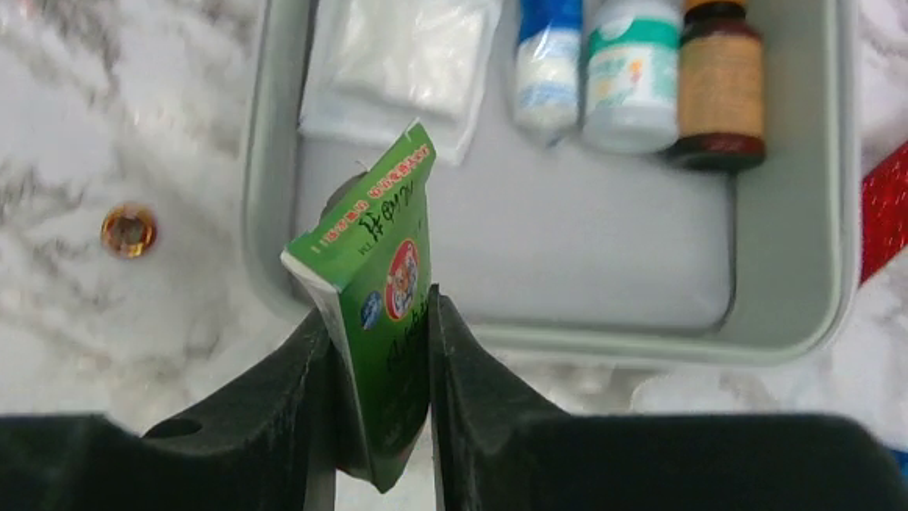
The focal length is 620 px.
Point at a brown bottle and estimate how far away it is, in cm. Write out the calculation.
Location: (722, 111)
Opposite edges: (680, 71), (761, 71)
Apparent span = 761 - 680 = 81 px
True span ≈ 3.8 cm
Distance = focal length · true span / apparent span = 620 · 3.8 / 81 = 29.1 cm
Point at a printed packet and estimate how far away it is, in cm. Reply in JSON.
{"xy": [361, 263], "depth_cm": 10.8}
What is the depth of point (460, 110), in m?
0.313
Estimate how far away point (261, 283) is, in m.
0.234
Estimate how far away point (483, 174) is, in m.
0.322
